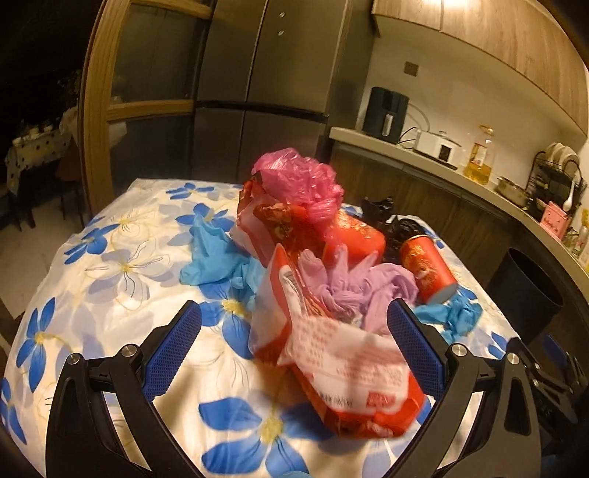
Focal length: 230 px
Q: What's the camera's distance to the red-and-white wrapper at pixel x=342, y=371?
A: The red-and-white wrapper at pixel x=342, y=371 lies at roughly 11.1 centimeters from the camera.
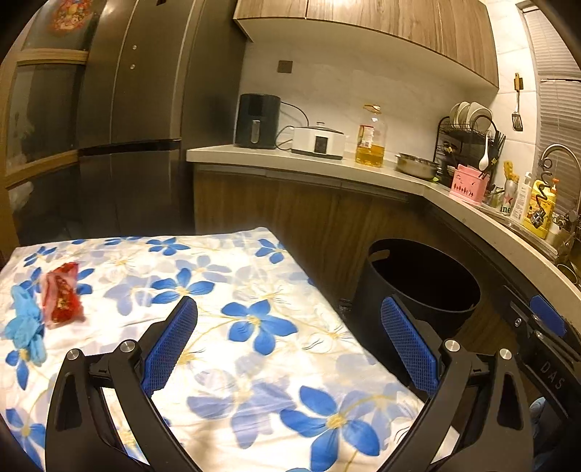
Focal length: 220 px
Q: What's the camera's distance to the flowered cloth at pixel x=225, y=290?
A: The flowered cloth at pixel x=225, y=290 lies at roughly 33.2 centimeters from the camera.
